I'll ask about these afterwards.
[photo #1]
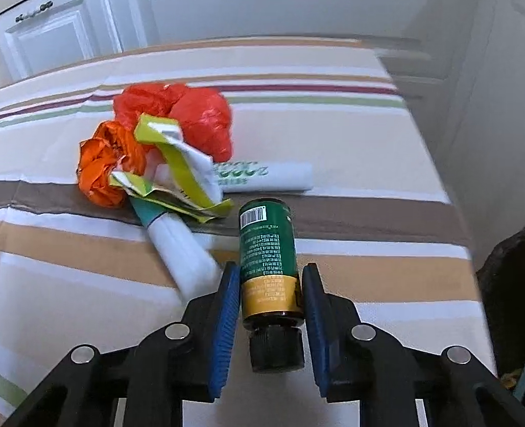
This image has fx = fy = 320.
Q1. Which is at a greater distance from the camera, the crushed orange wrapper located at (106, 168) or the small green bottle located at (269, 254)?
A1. crushed orange wrapper

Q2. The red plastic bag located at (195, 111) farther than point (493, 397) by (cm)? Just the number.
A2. 11.5

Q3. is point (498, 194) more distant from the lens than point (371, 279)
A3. yes

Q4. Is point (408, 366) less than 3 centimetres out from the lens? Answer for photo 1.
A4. no

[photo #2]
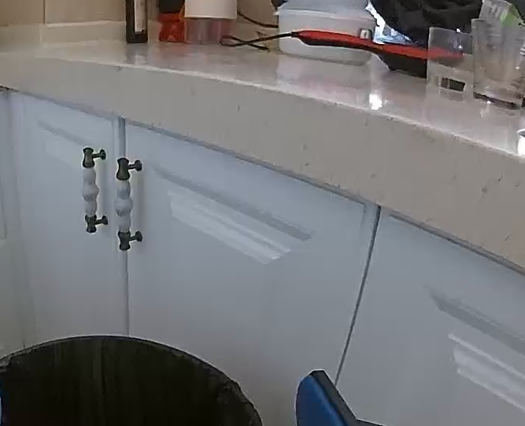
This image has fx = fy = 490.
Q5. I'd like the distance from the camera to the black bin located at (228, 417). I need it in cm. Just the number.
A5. 40.3

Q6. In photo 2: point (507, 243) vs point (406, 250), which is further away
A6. point (406, 250)

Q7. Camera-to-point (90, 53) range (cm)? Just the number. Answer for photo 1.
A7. 59.3

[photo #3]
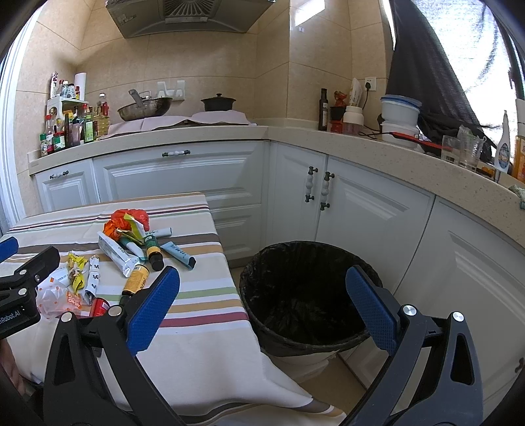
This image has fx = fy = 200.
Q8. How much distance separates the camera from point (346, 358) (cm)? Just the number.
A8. 52.4

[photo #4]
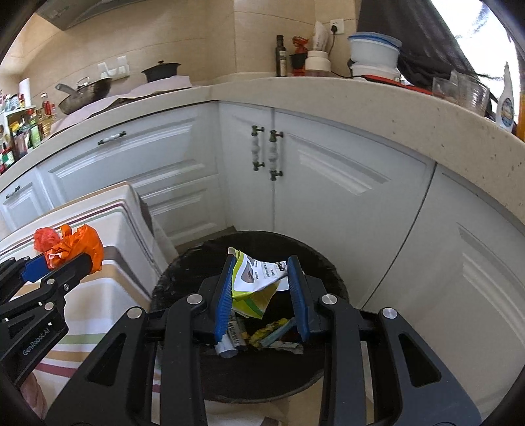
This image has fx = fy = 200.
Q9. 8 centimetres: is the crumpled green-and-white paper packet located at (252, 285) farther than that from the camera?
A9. yes

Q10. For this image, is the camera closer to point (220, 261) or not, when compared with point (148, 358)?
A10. no

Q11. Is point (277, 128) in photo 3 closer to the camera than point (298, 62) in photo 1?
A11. no

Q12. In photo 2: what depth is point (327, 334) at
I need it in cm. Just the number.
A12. 41.7

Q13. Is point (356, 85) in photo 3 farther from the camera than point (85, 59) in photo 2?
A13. yes

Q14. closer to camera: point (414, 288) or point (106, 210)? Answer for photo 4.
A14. point (414, 288)

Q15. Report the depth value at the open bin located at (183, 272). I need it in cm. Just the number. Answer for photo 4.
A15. 30.0

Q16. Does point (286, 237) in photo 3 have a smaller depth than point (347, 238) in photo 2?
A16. no

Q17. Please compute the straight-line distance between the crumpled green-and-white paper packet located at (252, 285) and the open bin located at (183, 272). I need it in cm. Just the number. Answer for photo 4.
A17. 23.4

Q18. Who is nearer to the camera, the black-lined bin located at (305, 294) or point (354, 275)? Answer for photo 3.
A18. point (354, 275)

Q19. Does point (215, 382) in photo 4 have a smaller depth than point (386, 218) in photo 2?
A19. yes

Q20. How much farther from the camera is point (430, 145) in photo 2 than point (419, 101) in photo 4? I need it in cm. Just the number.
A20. 15.9

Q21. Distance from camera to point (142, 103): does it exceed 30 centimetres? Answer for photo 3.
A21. yes

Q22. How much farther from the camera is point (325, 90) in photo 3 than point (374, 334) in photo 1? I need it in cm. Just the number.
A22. 80.9

